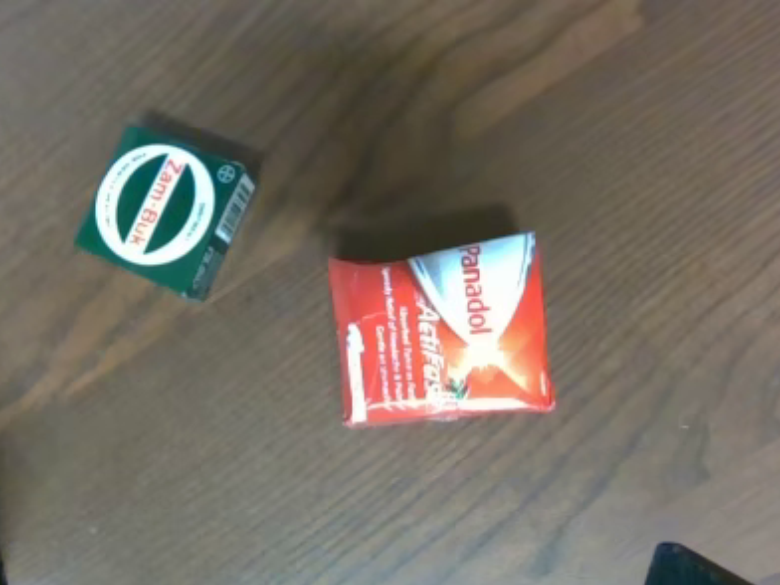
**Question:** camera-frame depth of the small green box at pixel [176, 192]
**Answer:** Roughly 0.286 m from the viewpoint.

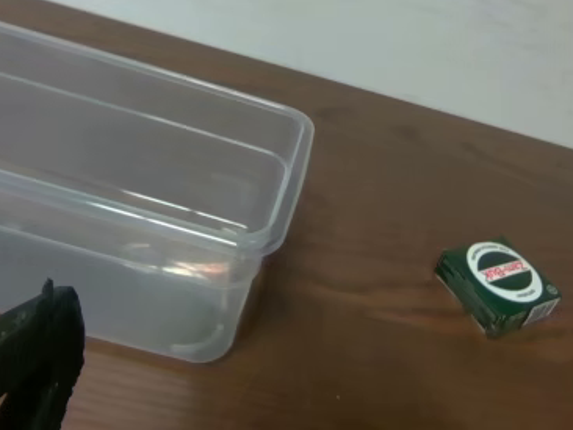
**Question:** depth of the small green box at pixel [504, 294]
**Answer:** Roughly 0.335 m from the viewpoint.

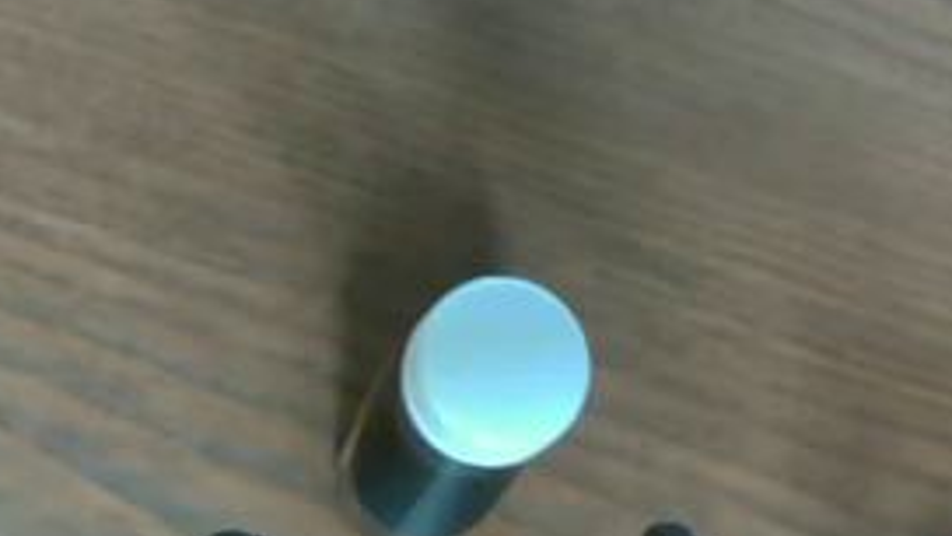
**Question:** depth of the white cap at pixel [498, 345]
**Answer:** Roughly 0.188 m from the viewpoint.

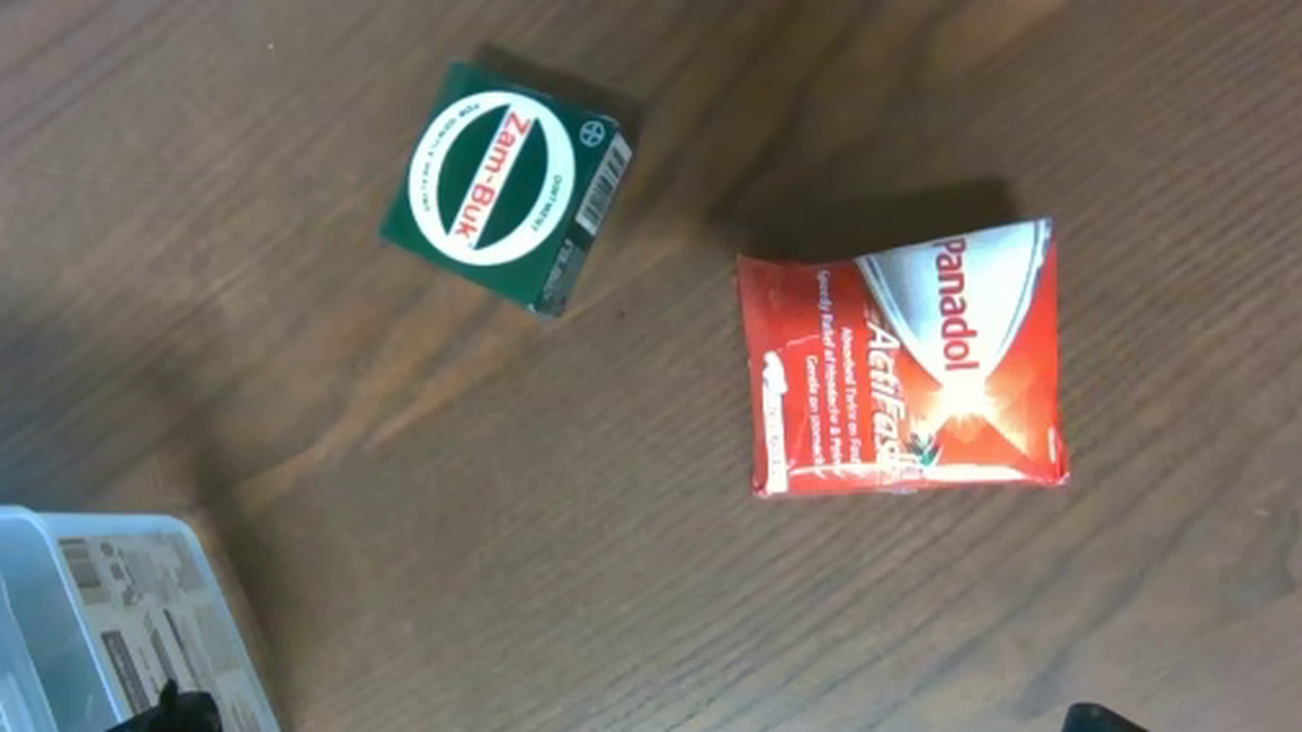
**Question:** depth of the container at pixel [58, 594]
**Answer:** Roughly 0.232 m from the viewpoint.

